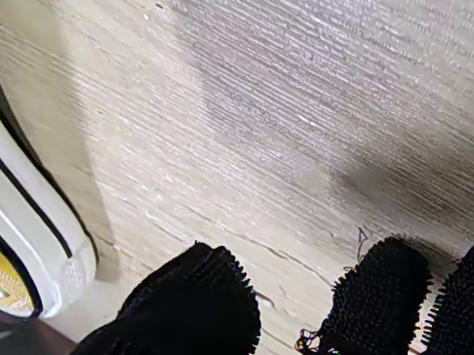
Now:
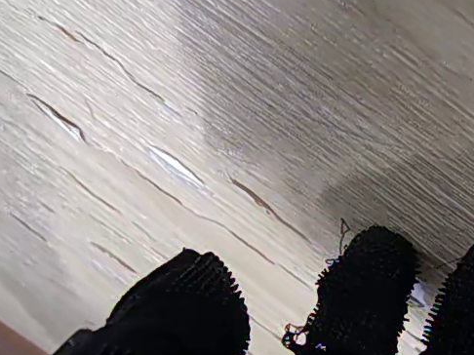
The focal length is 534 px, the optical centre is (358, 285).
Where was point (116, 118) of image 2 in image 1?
[313, 298]
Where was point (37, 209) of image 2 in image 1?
hidden
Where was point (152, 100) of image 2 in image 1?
hidden
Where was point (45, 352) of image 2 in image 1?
out of view
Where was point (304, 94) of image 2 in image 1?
out of view
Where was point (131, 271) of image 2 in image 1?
out of view
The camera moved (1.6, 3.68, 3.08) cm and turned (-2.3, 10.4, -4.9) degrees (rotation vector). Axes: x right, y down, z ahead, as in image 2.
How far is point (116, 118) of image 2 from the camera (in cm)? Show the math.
Same point in image 1: (313, 298)
Lens distortion: small
Corrected for the turn = (313, 298) rotated by (2.3, -10.4, 4.9) degrees = (213, 268)
Shift in y = 268 - 118 = 150 px
Pixels from centre = 268 - 285 = -17 px
Depth = (focal length · move down - pixels from centre · move ahead) / shift = (534 · 3.68 - (-17) · 3.08) / 150 = (1965.12 - (-52.36)) / 150 = 2017.48 / 150 = 13.4 cm
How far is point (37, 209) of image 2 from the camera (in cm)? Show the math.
Same point in image 1: hidden, so can't triangulate
Estimated depth ≈ 21.1 cm
